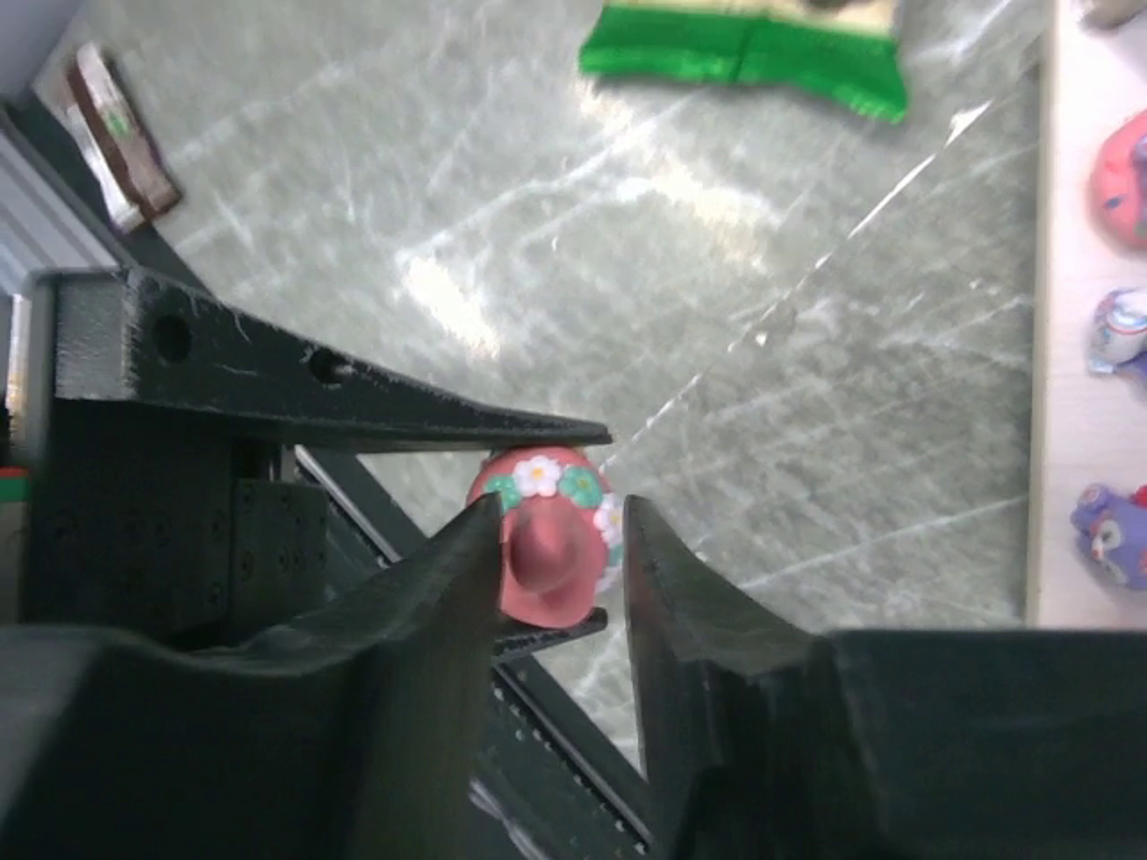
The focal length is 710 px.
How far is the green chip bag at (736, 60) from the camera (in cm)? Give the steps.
Physical size: about 17.2 cm
Edges: (581, 60), (896, 60)
Size in pixels = 896 - 581 = 315 px
Distance from the camera = focal length * physical size / size in pixels = 710 * 17.2 / 315 = 38.8 cm
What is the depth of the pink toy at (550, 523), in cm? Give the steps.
Physical size: about 4.2 cm
Edges: (527, 449), (580, 620)
Size in pixels = sqrt((580 - 527)^2 + (620 - 449)^2) = 179 px
Distance from the camera = focal length * physical size / size in pixels = 710 * 4.2 / 179 = 16.7 cm
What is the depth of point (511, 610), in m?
0.163
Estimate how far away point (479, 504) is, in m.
0.137
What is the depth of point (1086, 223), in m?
0.324
